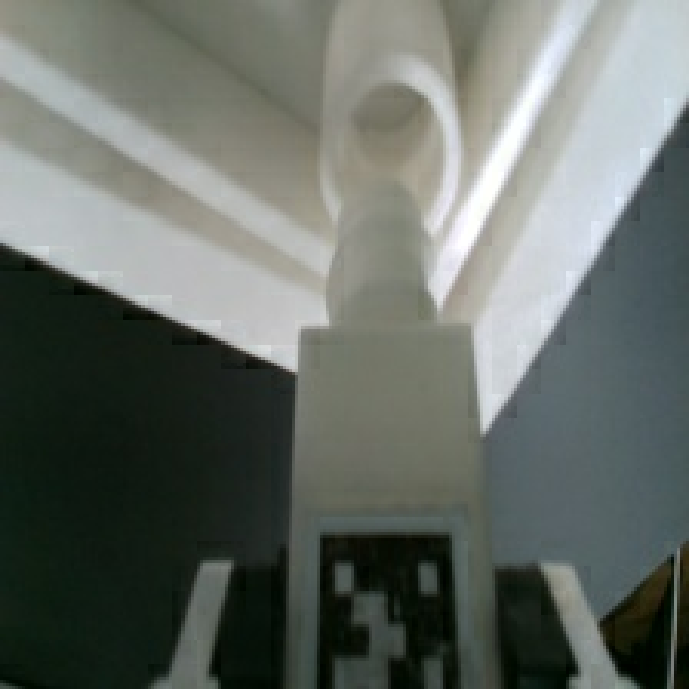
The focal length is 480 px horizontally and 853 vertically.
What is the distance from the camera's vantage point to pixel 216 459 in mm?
215

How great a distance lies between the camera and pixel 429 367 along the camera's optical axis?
0.262ft

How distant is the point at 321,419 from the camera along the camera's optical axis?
0.079 m

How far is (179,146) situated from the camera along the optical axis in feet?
0.384

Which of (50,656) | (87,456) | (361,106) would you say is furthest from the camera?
(50,656)

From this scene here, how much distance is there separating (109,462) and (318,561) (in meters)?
0.177

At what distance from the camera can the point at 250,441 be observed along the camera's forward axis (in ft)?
0.684

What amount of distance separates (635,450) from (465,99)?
13.3 centimetres

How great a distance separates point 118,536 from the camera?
245mm

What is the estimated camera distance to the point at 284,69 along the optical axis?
0.132 m

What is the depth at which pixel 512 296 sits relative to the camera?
13.1 cm

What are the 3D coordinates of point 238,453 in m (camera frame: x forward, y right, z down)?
(0.212, -0.049, 0.028)

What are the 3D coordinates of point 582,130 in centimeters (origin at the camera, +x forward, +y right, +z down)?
(10.9, 5.2, -2.6)

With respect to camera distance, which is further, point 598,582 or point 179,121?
point 598,582

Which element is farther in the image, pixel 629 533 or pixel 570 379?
pixel 629 533

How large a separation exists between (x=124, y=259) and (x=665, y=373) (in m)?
0.190

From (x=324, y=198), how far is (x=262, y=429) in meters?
0.093

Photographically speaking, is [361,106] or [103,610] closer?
[361,106]

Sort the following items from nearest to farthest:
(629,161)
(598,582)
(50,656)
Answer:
(629,161) < (598,582) < (50,656)

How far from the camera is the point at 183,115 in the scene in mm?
120

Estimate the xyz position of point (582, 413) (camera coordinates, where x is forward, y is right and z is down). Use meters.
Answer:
(0.196, 0.094, 0.017)

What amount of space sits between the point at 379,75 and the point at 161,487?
0.545ft

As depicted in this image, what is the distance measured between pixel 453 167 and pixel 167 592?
222 millimetres
